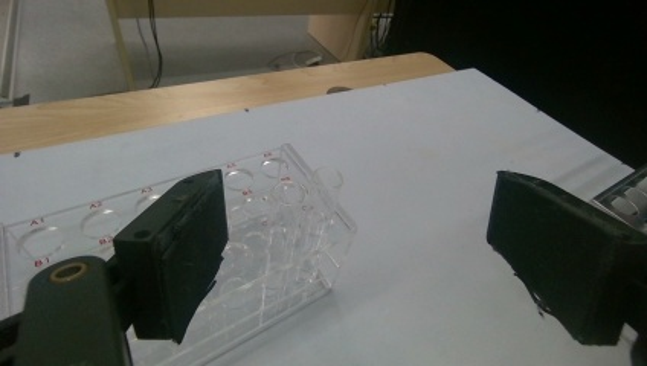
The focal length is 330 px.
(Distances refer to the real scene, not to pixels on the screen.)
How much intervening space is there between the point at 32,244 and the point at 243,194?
0.097 metres

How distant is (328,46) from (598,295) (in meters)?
2.216

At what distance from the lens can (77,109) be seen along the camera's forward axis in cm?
35.0

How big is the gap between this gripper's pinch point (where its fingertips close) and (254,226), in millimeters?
78

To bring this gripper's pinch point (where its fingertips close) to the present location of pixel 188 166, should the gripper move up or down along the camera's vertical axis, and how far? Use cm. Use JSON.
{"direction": "up", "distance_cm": 2.2}

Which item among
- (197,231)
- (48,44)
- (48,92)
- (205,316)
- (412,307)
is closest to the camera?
(197,231)

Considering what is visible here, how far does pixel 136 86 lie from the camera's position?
1488mm

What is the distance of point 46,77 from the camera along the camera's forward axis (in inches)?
58.15

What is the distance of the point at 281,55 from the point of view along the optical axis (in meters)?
1.968

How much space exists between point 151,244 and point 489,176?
1.181 ft

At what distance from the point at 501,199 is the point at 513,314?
0.653ft

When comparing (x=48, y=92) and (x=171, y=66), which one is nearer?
(x=48, y=92)

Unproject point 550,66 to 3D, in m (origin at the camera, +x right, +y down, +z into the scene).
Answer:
(0.645, -0.332, 0.933)

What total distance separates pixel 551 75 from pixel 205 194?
3.722 ft

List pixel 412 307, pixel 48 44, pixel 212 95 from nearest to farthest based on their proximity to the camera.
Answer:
pixel 412 307, pixel 212 95, pixel 48 44

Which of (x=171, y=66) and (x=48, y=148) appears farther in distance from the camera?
(x=171, y=66)

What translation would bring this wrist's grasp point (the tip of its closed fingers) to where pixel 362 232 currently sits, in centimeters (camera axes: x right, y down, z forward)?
(2.3, 3.3, 16.0)

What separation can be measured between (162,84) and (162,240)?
1715mm

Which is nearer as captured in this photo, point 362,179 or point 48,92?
point 362,179

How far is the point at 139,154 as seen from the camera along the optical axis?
292mm

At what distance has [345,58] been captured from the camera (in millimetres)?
1939

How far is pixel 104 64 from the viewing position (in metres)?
1.616

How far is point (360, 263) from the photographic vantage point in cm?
25.3

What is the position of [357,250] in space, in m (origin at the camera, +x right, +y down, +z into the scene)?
(0.027, 0.053, 0.260)

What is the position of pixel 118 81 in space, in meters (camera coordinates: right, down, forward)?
(-0.958, -0.476, 1.538)

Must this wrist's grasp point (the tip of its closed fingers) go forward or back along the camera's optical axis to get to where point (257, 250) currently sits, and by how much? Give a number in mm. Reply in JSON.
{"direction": "forward", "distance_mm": 53}

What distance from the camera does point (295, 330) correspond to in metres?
0.210
